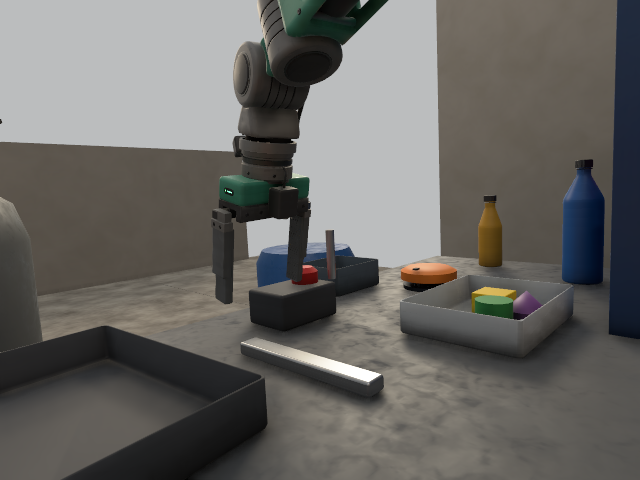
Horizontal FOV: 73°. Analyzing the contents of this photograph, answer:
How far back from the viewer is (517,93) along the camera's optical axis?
3343 mm

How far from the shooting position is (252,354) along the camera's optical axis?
22.72 inches

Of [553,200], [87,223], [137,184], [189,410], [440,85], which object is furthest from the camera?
[137,184]

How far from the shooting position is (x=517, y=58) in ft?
10.88

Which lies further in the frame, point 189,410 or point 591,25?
point 591,25

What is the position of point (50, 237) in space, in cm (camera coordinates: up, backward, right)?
(2.7, -461.5, -289.4)

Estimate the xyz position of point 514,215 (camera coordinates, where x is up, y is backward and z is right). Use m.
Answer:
(0.197, -3.460, 1.566)

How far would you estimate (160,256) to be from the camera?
5512mm

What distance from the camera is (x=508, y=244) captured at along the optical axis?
3.52 metres

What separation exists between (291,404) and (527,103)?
137.87 inches

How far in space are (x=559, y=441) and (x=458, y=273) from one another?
0.74m

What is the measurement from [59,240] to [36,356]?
15.866 feet

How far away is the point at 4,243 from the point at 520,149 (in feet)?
11.10

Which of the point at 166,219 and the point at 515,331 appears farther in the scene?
the point at 166,219

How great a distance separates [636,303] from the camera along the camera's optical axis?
580 millimetres

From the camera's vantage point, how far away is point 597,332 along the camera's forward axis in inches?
24.25

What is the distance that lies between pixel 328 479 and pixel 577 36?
142.86 inches

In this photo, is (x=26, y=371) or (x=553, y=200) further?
(x=553, y=200)

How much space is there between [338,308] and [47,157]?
15.971 ft

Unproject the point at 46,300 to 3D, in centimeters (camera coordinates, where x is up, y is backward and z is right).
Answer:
(-60.8, -432.2, -275.0)

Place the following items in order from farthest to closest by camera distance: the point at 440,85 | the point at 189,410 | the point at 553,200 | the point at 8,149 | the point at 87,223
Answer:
the point at 87,223 → the point at 8,149 → the point at 440,85 → the point at 553,200 → the point at 189,410

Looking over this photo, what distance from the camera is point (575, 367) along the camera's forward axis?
50.4 centimetres

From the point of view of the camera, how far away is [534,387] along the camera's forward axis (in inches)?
18.09
